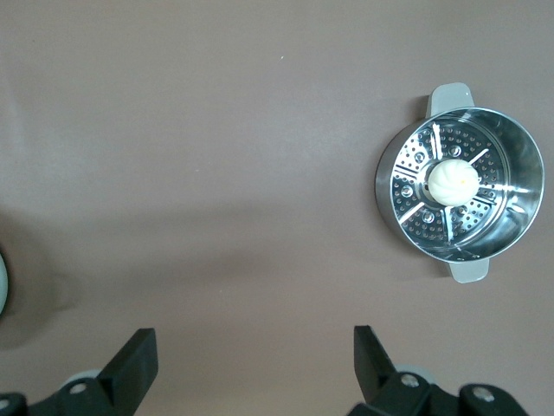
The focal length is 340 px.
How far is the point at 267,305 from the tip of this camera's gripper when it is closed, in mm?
442

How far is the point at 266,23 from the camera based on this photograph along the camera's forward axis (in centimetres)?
53.2

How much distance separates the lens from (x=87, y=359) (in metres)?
0.602

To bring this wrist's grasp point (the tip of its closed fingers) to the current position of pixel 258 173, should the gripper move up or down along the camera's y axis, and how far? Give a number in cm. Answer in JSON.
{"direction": "up", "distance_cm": 11.9}

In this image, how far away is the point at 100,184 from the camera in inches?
22.17

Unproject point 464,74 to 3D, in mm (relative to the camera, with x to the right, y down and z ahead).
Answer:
(304, -220, 544)

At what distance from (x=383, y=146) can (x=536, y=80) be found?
10.69 inches

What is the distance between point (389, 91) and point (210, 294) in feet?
1.501

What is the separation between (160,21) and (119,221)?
335mm

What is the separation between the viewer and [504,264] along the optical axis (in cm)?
58.7

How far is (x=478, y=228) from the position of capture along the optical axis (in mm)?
576

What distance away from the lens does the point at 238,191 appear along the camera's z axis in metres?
0.566

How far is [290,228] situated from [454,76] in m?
0.368

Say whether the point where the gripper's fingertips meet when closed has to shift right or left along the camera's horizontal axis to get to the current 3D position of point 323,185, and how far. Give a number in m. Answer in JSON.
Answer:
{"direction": "right", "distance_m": 0.085}

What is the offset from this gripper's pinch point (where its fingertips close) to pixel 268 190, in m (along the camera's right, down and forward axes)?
(-0.007, -0.092, 0.402)

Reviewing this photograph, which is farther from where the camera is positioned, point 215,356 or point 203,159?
point 215,356

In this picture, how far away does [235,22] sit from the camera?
0.532 m

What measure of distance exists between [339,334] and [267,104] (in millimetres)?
421

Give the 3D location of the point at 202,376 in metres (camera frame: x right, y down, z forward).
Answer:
(-0.141, 0.305, 0.608)

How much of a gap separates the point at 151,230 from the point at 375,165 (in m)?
0.395

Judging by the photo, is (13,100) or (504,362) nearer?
(13,100)

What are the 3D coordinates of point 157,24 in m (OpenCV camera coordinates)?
(-0.194, -0.295, 0.531)

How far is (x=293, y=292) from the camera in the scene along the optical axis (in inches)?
23.21

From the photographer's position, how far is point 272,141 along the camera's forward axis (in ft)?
1.823

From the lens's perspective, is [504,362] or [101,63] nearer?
[101,63]
